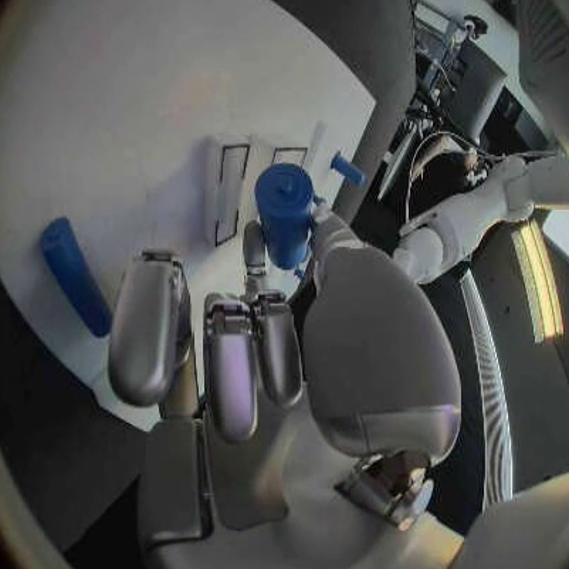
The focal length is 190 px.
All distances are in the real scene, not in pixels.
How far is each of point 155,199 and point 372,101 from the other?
293mm

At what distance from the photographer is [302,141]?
0.479 feet

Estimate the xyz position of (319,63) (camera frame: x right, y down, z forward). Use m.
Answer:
(0.023, -0.130, 0.101)

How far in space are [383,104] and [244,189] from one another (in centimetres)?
32.9

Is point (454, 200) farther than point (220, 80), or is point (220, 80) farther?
point (454, 200)

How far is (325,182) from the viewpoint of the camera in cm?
23.3

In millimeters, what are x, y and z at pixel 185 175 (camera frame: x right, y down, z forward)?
(-52, -44, 85)

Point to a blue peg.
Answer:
[74,277]

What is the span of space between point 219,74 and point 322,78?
9.4 cm

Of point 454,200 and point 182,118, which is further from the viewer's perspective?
point 454,200

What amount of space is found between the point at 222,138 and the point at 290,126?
60 mm

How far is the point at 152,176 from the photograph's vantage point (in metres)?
0.07

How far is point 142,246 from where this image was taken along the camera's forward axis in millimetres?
84

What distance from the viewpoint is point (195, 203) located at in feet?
0.33

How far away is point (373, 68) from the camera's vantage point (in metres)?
0.16

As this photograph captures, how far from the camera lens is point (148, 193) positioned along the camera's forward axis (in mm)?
73

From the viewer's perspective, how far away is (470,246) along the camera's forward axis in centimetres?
27.0
